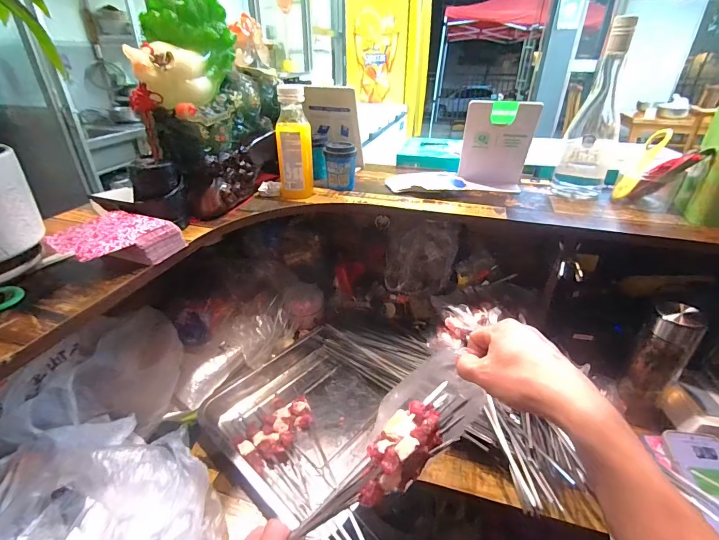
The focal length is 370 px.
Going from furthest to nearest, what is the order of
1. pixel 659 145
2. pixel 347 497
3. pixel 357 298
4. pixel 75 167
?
pixel 75 167, pixel 357 298, pixel 659 145, pixel 347 497

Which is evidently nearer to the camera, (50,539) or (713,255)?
(50,539)

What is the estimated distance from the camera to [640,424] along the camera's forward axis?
0.585 metres

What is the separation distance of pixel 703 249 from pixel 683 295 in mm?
91

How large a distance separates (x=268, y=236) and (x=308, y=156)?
263 mm

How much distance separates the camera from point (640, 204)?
0.638 metres

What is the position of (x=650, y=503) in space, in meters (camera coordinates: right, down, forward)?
(0.192, 0.153, 0.243)

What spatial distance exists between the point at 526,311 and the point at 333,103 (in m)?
0.530

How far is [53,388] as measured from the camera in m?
0.499

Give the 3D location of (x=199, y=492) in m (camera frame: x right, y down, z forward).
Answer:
(-0.189, 0.262, 0.436)

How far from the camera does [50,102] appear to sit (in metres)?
2.048

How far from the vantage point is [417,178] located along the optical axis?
2.171ft

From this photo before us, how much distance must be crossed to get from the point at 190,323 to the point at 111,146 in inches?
90.09

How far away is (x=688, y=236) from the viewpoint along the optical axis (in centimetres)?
54.3

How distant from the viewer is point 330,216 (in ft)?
2.784

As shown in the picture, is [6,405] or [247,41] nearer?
[6,405]

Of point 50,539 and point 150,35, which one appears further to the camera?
point 150,35

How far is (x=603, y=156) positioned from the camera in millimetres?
647

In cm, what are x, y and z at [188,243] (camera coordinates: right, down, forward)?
(-22.3, -3.4, 48.0)

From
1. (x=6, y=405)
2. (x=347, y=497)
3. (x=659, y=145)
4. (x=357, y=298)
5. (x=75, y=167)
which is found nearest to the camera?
(x=347, y=497)

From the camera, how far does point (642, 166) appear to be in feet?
1.954

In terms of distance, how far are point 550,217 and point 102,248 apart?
0.603 m

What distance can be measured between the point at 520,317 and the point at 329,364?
358 mm
